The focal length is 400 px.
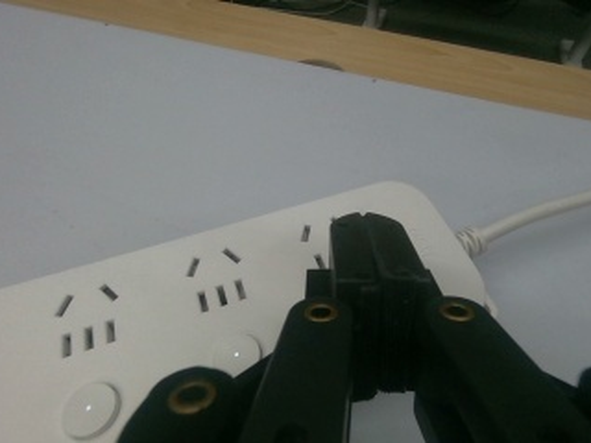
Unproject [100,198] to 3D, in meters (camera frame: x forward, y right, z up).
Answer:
(0.207, -0.097, 0.012)

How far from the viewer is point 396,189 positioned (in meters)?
0.167

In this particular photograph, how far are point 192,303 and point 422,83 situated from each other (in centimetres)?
24.5

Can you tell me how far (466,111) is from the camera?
248 millimetres

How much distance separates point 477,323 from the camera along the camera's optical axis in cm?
6.5

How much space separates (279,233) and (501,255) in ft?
0.354

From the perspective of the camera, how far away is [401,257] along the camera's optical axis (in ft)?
0.272

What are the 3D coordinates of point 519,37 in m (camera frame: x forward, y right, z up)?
(1.594, 0.927, 0.760)

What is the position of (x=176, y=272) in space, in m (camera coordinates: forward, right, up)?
(0.144, -0.042, -0.018)

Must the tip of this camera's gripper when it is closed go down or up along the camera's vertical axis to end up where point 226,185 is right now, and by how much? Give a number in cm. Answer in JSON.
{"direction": "up", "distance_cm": 2.5}

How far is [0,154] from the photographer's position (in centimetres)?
22.8

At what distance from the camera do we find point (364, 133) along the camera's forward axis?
0.774 ft

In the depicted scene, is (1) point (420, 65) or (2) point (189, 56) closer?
(2) point (189, 56)

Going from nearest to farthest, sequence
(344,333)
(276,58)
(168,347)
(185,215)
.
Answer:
(344,333), (168,347), (185,215), (276,58)

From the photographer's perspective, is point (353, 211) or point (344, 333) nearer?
point (344, 333)

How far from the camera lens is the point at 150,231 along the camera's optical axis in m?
0.194

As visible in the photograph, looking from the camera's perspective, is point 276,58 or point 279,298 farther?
point 276,58

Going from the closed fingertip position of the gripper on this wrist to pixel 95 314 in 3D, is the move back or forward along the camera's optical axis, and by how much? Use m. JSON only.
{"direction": "forward", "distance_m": 0.023}

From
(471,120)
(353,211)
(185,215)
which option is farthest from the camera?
(471,120)

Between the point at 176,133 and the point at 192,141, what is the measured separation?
1.2cm

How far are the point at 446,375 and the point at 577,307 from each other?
146 mm

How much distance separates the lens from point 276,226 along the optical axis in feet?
0.511

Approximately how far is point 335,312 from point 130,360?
0.275 ft

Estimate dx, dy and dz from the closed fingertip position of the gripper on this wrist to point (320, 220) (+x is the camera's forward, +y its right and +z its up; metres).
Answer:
(0.046, -0.006, 0.007)

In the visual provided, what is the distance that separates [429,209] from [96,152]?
180 mm

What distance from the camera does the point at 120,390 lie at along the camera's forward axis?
0.121m

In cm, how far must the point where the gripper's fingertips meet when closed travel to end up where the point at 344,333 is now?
4.8
